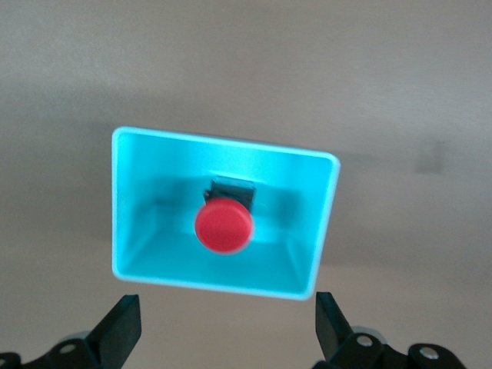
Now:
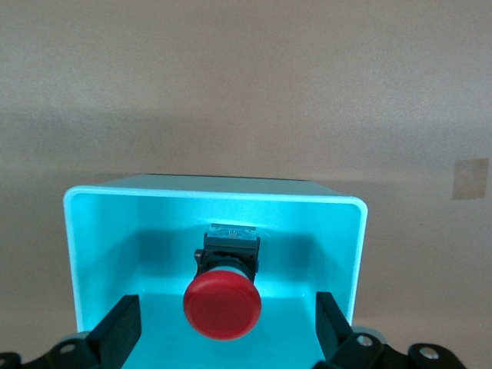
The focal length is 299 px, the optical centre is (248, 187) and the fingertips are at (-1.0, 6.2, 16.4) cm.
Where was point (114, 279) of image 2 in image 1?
[139, 208]
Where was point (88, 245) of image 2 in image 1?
[124, 175]
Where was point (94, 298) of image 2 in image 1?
[125, 217]
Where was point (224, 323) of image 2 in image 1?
[224, 239]
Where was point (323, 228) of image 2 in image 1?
[303, 180]
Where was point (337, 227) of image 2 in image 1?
[313, 179]
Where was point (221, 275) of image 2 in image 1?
[225, 201]
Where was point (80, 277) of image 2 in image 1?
[117, 197]
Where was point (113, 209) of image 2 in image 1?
[142, 151]
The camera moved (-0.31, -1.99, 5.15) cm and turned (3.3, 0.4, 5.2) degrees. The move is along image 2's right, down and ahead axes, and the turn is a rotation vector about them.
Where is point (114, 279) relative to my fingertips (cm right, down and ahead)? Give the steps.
Match in image 1: (139, 208)
Lens distortion: small
Corrected for the turn = (139, 208) rotated by (-3.3, -0.4, -5.2) degrees = (139, 235)
Disparity in y = 235 − 279 = -44 px
Pixels from centre = 235 − 187 = 48 px
Depth = (focal length × move down − pixels from centre × move ahead) ÷ disparity = (299 × (-1.99) − 48 × 5.15) ÷ (-44) = (-595.01 − 247.2) ÷ (-44) = -842.21 ÷ (-44) = 19.1 cm
Right of the camera = (x − centre x) × depth ÷ focal length = (114 − 248) × 19.1 ÷ 299 = -8.6 cm
Down from the camera = (y − centre y) × depth ÷ focal length = (279 − 187) × 19.1 ÷ 299 = 5.9 cm
Offset = (right, down, depth) − fingertips = (-8.6, 5.9, 19.1) − (-1.0, 6.2, 16.4) = (-7.6, -0.3, 2.7) cm
Between the fingers? no
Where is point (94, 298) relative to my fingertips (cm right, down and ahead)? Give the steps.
Match in image 1: (125, 217)
Lens distortion: small
Corrected for the turn = (125, 217) rotated by (-3.3, -0.4, -5.2) degrees = (126, 246)
Disparity in y = 246 − 298 = -52 px
Pixels from centre = 246 − 187 = 59 px
Depth = (focal length × move down − pixels from centre × move ahead) ÷ disparity = (299 × (-1.99) − 59 × 5.15) ÷ (-52) = (-595.01 − 303.85) ÷ (-52) = -898.86 ÷ (-52) = 17.3 cm
Right of the camera = (x − centre x) × depth ÷ focal length = (94 − 248) × 17.3 ÷ 299 = -8.9 cm
Down from the camera = (y − centre y) × depth ÷ focal length = (298 − 187) × 17.3 ÷ 299 = 6.4 cm
Offset = (right, down, depth) − fingertips = (-8.9, 6.4, 17.3) − (-1.0, 6.2, 16.4) = (-7.9, 0.2, 0.9) cm
Between the fingers? no
